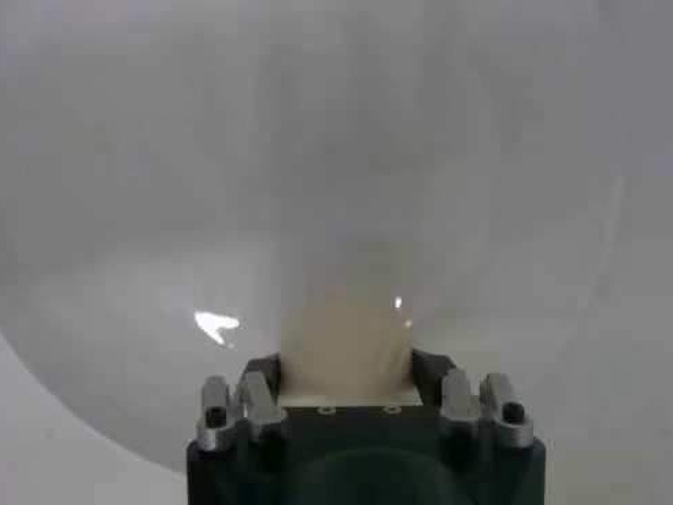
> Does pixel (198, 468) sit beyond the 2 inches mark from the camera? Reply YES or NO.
YES.
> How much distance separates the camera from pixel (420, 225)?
23.5 centimeters.
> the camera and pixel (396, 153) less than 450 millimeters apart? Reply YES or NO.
YES.
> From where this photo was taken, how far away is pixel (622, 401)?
27.1 centimeters.
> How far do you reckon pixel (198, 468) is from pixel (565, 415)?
22.5 centimeters.
